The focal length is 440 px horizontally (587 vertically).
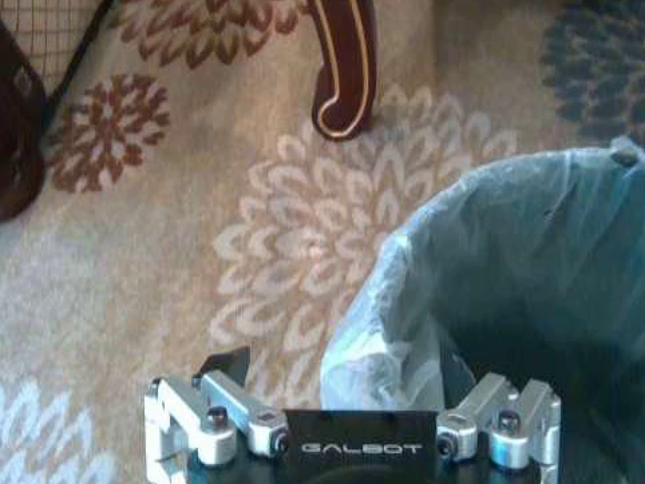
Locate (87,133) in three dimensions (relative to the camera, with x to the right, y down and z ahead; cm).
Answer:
(-41.1, -14.4, 75.6)

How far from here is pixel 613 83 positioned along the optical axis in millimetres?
618

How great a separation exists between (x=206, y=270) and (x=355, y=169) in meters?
0.23

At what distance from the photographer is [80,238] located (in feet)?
2.12

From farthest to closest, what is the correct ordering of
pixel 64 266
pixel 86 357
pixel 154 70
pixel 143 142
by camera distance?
pixel 154 70
pixel 143 142
pixel 64 266
pixel 86 357

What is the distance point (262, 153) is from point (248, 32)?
0.25 metres

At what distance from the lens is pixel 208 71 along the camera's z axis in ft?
2.57

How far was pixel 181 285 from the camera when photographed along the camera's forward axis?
58.3 centimetres

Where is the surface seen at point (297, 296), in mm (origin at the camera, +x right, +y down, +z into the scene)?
(-31, 50, 549)

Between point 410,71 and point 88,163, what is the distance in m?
0.54

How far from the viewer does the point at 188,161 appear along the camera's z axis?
2.257 ft

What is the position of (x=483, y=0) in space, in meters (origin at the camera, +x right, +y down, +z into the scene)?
(0.283, -0.318, 0.744)

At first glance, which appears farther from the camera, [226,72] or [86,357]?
[226,72]

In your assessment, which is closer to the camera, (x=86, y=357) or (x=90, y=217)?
(x=86, y=357)

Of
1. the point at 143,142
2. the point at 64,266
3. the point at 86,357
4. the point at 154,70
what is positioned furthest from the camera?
the point at 154,70

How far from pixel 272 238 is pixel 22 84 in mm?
433

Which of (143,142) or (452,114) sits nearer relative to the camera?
(452,114)

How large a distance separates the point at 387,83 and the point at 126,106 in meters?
0.46

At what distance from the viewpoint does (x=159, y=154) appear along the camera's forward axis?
707mm

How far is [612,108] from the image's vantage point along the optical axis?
599 millimetres

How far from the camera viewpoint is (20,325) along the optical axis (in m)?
0.59

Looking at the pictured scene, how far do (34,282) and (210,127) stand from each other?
307mm

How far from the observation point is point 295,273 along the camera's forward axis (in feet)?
1.85
